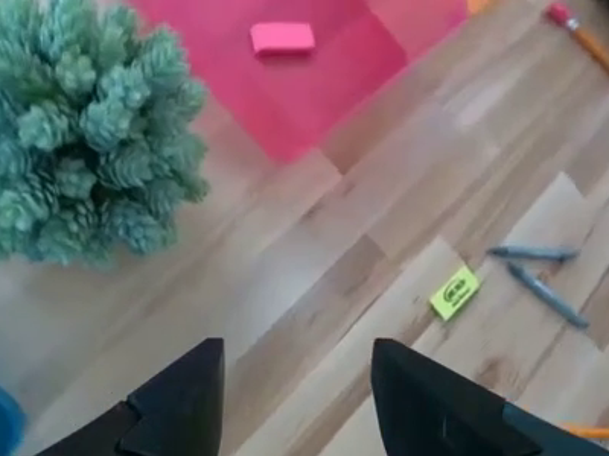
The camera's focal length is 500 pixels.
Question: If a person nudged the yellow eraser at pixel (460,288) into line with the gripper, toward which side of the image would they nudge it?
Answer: Left.

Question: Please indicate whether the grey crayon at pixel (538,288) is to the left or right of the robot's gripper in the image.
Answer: Right.

